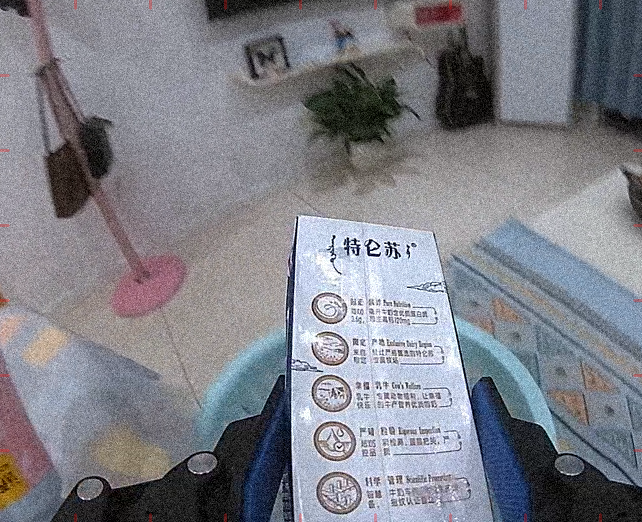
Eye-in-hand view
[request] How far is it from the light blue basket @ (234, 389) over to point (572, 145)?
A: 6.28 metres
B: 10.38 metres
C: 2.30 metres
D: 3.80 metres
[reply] C
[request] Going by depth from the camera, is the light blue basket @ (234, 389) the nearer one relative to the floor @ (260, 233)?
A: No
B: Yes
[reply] B
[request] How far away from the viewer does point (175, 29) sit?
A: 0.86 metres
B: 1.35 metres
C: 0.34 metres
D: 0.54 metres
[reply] B
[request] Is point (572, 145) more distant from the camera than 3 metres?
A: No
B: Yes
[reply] A
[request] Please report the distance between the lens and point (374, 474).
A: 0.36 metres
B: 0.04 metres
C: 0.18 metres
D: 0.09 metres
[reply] D
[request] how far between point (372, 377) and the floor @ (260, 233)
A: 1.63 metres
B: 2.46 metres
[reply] A
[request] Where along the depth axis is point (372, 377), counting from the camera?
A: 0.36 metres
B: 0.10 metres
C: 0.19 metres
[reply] B
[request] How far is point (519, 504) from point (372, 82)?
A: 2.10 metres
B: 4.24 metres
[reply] A
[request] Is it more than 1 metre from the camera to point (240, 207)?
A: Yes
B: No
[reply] A
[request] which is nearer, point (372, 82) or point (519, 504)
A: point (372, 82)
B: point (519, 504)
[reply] B
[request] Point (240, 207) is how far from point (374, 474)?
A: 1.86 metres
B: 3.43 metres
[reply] A
